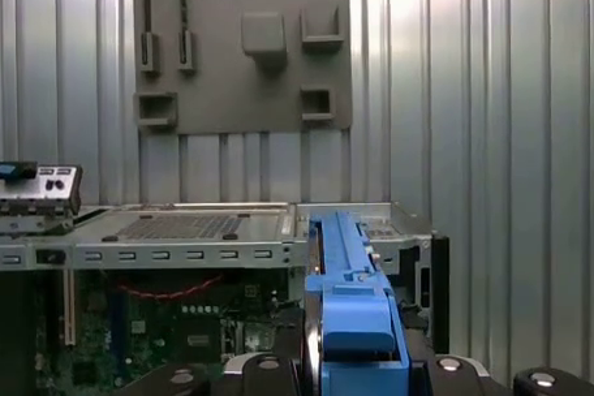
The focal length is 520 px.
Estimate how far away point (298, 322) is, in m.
0.140
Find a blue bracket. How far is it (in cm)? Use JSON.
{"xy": [364, 344], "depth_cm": 11.8}
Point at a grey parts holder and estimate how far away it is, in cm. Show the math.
Location: (201, 76)
Endpoints: (136, 21), (348, 15)
Apparent size = √((348 - 136)² + (21 - 15)²) = 212 px
Actual size ≈ 19.9 cm
Depth = focal length × actual size / apparent size = 520 × 19.9 / 212 = 48.8 cm
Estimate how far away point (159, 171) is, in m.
0.502
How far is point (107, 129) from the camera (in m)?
0.502
